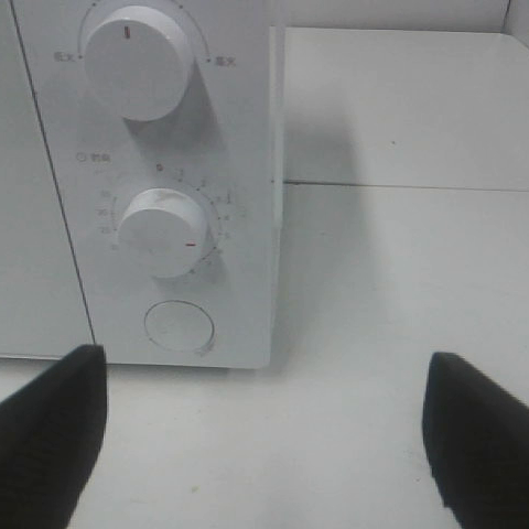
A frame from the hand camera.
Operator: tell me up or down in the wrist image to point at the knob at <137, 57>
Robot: up
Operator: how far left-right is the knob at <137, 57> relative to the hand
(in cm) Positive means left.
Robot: 4.5
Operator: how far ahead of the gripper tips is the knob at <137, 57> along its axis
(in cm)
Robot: 10.3
